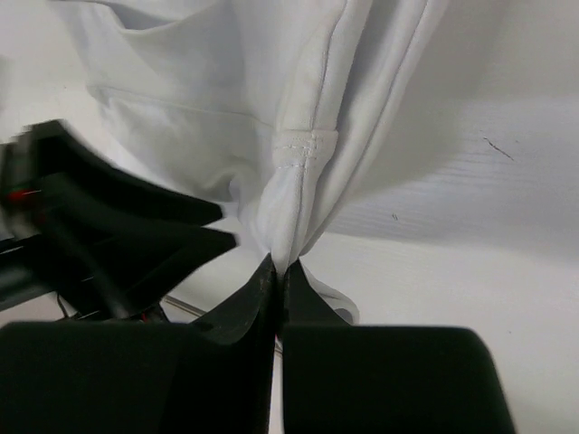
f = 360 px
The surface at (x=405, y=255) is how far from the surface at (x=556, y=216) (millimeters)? 89
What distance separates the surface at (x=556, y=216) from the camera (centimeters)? 17.5
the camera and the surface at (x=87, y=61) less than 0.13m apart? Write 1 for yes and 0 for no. 0
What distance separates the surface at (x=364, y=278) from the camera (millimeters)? 273
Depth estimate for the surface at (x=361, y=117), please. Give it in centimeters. 14.4
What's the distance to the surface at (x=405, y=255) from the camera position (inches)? 9.4
